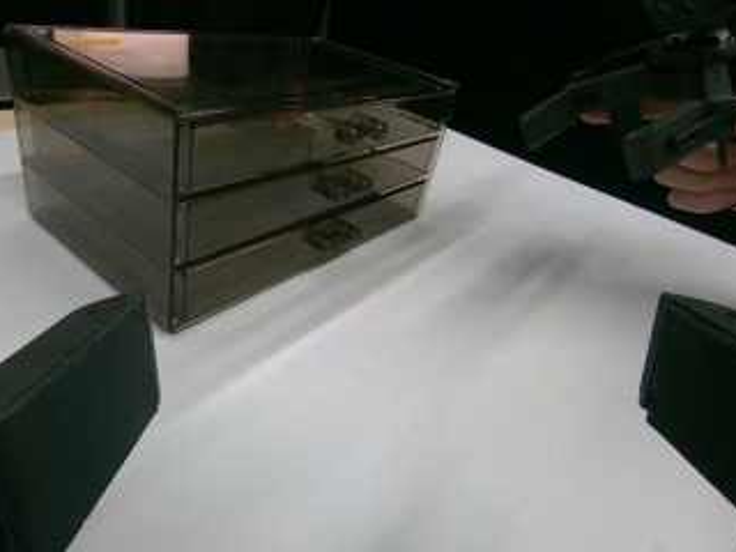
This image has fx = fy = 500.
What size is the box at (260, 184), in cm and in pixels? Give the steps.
Physical span ≈ 25.7 cm
Edge pixels: (24, 174), (424, 192)
Span in pixels = √((424 - 24)² + (192 - 174)²) = 400 px
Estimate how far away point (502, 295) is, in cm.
33.4
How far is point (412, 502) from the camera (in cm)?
19.1
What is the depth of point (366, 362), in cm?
25.1
